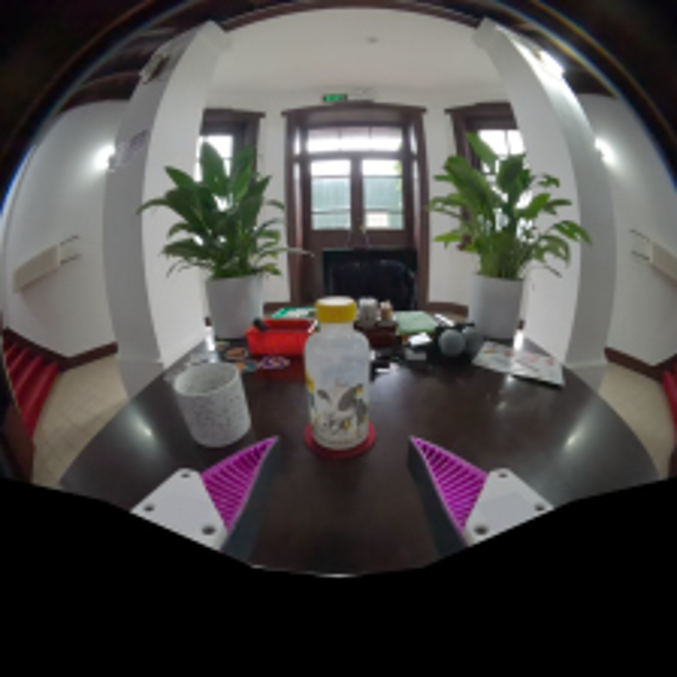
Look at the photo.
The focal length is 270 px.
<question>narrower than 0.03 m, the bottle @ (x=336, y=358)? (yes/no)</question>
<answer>No</answer>
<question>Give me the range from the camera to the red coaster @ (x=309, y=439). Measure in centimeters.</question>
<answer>The depth is 30.0 cm.</answer>
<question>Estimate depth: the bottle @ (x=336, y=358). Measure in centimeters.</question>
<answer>Somewhere near 24.7 cm.</answer>
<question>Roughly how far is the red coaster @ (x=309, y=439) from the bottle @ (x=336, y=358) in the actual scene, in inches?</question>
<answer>I'd say 4.8 in.</answer>
